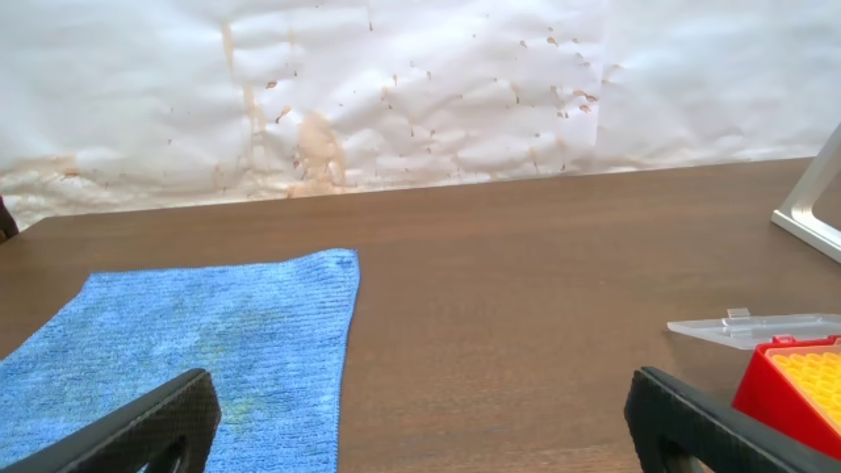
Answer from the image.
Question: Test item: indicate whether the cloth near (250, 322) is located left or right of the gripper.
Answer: Left.

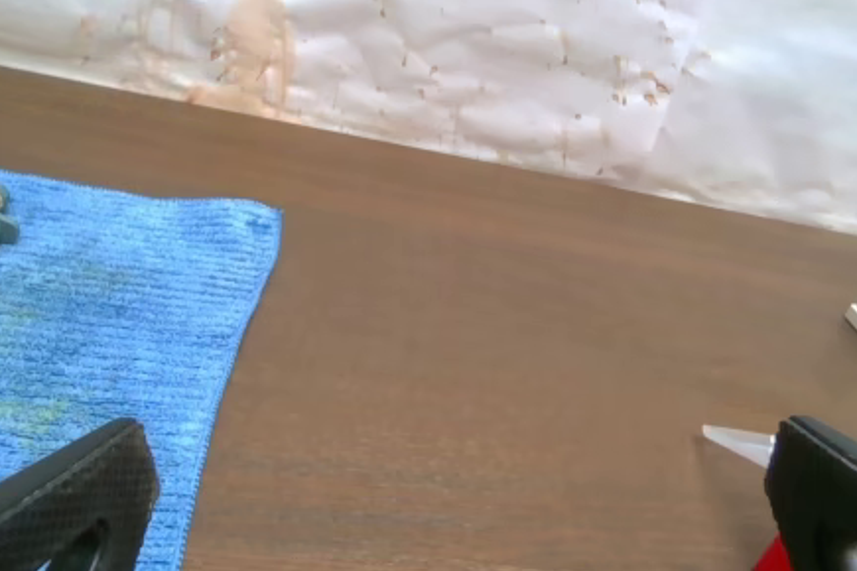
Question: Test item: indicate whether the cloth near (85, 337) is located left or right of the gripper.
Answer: Left.

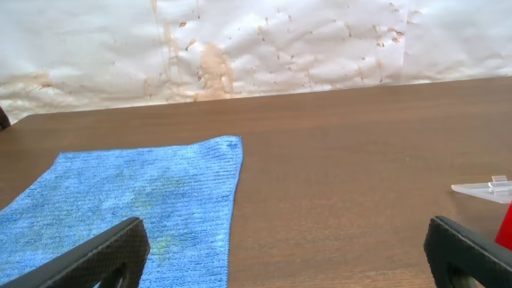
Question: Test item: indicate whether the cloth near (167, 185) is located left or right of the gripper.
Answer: Left.

